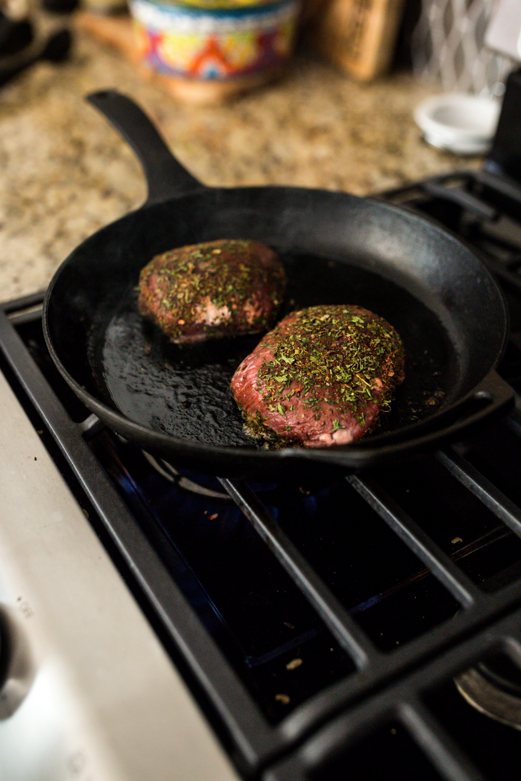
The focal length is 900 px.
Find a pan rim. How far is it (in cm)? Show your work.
Pixel: (283, 451)
Edge pixels: (52, 357), (508, 310)
Size in pixels = sqrt((508 - 52)^2 + (357 - 310)^2) = 458 px
Physical size ≈ 23.1 cm
Distance from the camera = focal length * physical size / size in pixels = 900 * 23.1 / 458 = 45.4 cm
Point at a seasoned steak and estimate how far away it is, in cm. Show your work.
Pixel: (320, 377)
Edge pixels: (242, 412), (400, 340)
Size in pixels = sqrt((400 - 242)^2 + (412 - 340)^2) = 174 px
Physical size ≈ 10.1 cm
Distance from the camera = focal length * physical size / size in pixels = 900 * 10.1 / 174 = 52.2 cm
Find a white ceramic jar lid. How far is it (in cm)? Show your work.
Pixel: (458, 122)
Edge pixels: (414, 118), (496, 125)
Size in pixels = sqrt((496 - 414)^2 + (125 - 118)^2) = 82 px
Physical size ≈ 7.4 cm
Distance from the camera = focal length * physical size / size in pixels = 900 * 7.4 / 82 = 81.2 cm
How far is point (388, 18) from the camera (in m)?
0.858
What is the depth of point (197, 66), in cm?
81.4
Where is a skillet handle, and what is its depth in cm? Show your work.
Pixel: (145, 146)
Edge pixels: (103, 90), (183, 194)
Size in pixels = sqrt((183 - 103)^2 + (194 - 90)^2) = 131 px
Physical size ≈ 9.2 cm
Distance from the camera = focal length * physical size / size in pixels = 900 * 9.2 / 131 = 63.2 cm
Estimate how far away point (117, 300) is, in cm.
60.0
